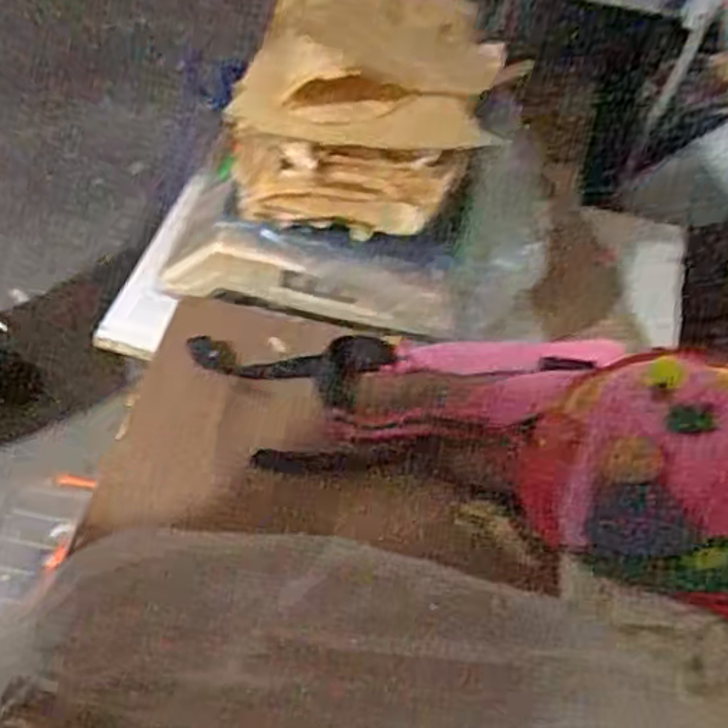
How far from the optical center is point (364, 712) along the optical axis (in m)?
0.569

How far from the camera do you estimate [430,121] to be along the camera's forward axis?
80.2 cm

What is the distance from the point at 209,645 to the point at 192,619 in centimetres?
2.2

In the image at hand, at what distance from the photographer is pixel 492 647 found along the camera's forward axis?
1.888 ft

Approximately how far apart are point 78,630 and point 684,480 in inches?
18.17

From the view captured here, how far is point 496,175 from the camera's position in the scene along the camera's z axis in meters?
0.807

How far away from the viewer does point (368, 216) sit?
2.729 feet

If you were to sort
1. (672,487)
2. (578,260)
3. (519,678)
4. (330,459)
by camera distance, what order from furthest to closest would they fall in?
(578,260)
(330,459)
(672,487)
(519,678)

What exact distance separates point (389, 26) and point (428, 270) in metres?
0.260

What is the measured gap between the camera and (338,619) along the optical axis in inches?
23.28

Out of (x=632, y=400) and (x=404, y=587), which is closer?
(x=404, y=587)

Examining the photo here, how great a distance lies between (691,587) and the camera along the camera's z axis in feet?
2.144

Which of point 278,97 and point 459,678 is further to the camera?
point 278,97

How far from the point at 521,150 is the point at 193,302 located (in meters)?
0.334

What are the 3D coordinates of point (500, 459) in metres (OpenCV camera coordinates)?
(0.112, 0.082, 0.744)

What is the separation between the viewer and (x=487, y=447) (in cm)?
75.2

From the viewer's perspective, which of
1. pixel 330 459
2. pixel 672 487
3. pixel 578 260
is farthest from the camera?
pixel 578 260

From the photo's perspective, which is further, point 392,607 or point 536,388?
point 536,388

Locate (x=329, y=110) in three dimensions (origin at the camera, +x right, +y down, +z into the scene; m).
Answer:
(-0.035, -0.223, 0.788)

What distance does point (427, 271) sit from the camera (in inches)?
32.96

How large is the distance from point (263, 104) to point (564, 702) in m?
0.554

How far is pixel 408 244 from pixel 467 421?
18.1 cm

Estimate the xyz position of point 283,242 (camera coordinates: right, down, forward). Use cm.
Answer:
(-8.1, -11.6, 84.4)
